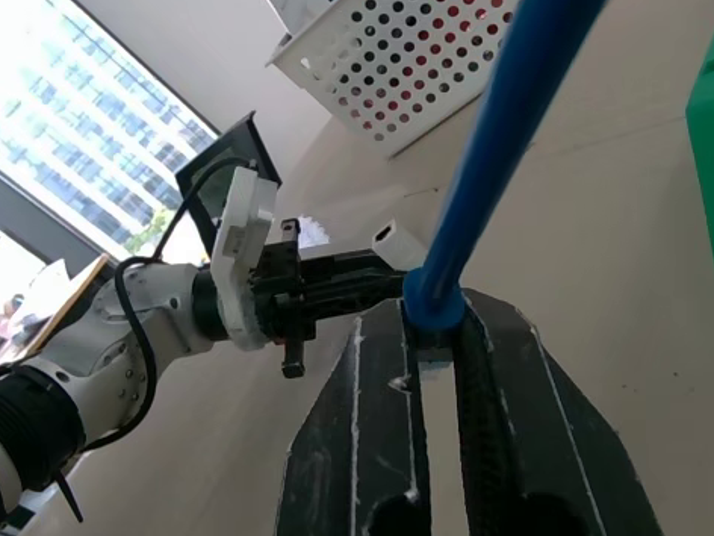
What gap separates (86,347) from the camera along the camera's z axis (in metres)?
0.350

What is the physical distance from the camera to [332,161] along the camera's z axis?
0.702 metres

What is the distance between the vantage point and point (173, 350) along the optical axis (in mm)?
389

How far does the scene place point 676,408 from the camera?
0.624 ft

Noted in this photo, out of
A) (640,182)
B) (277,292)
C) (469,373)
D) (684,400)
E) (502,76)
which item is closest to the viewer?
(502,76)

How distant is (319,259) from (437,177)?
0.139 m

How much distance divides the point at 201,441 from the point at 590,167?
1.033 feet

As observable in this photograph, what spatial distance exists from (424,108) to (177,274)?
10.54 inches

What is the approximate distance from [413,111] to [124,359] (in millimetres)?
322

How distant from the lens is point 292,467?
64 millimetres

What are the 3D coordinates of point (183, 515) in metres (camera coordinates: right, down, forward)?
(-0.108, 0.155, 0.377)

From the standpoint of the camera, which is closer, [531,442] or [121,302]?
[531,442]

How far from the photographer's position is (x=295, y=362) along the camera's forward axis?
355mm

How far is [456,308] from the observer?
0.086 metres

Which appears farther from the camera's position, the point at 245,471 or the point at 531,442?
the point at 245,471

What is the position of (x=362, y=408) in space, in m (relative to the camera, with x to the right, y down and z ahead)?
(0.001, 0.016, 0.068)

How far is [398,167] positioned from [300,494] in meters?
0.481

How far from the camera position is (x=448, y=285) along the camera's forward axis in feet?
0.264

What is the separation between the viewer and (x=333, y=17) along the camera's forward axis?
0.490 metres

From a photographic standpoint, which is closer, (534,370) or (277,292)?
(534,370)

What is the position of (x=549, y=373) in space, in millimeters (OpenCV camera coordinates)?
(23, 13, 72)

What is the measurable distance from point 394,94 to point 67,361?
0.337 meters

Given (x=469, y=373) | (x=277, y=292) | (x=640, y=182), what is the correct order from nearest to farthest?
(x=469, y=373) < (x=640, y=182) < (x=277, y=292)
